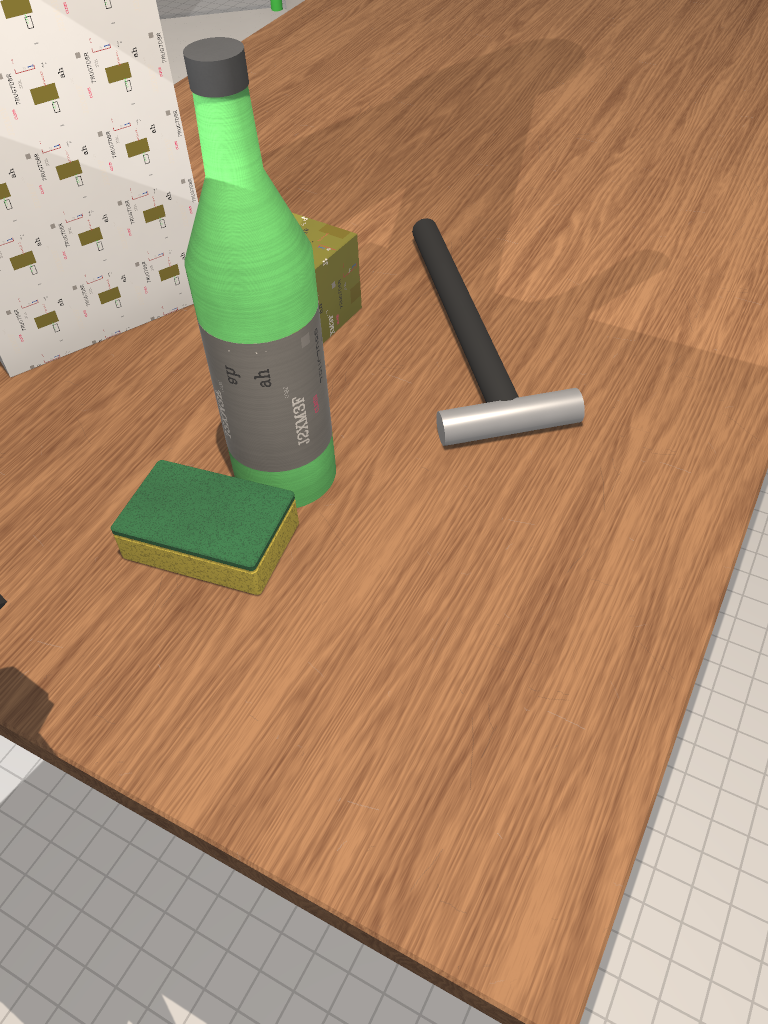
Depth to the hammer @ x=485, y=363, please. Its depth is about 68.9 cm.
Which one is less deep in the scene, the bottle @ x=255, y=292 or the sponge @ x=207, y=526? The bottle is in front.
Need to know if pixel x=316, y=353 is further from the camera than pixel x=194, y=352. no
